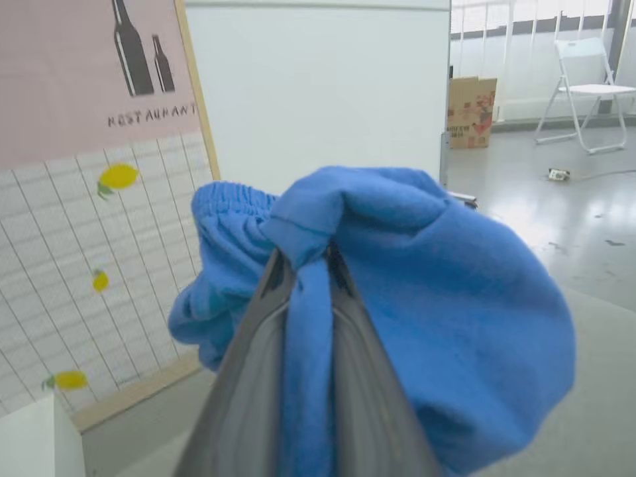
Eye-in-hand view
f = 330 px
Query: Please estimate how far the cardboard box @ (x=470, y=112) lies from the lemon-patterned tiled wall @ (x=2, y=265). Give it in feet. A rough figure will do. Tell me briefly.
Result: 10 ft
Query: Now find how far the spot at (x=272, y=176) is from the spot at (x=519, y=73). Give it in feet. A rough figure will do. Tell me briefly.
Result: About 10 ft, straight-line.
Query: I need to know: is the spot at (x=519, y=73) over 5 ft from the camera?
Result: yes
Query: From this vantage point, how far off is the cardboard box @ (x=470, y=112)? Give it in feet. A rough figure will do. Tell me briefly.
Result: I'd estimate 9 ft.
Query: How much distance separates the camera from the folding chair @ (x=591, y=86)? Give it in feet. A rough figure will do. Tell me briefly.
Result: Around 8 ft.
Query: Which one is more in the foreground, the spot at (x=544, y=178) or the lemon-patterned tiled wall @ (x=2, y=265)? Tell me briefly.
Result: The lemon-patterned tiled wall @ (x=2, y=265) is nearer.
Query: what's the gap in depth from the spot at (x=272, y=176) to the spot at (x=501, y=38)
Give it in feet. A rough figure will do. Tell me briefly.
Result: Estimated 6 ft.
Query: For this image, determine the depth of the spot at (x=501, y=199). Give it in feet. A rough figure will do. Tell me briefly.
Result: 6 ft.
